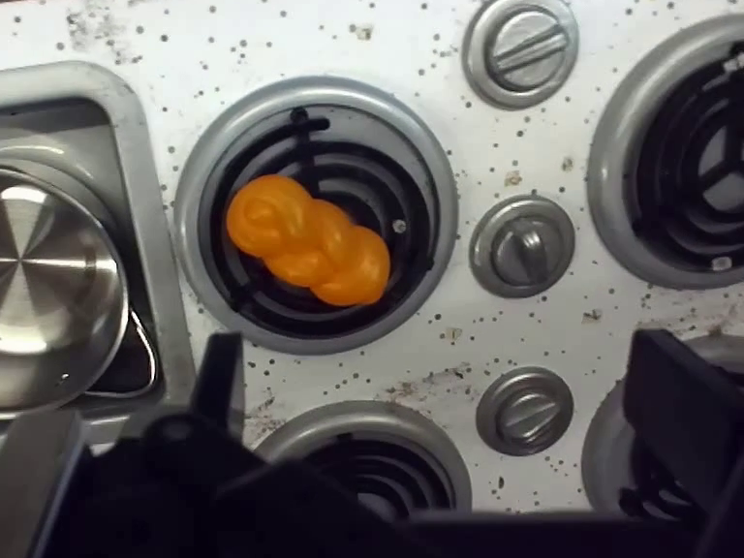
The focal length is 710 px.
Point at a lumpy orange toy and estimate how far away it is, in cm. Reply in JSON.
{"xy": [324, 254], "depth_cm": 31.3}
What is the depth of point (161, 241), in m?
0.334
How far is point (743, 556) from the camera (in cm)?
7.8
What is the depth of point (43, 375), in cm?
35.3
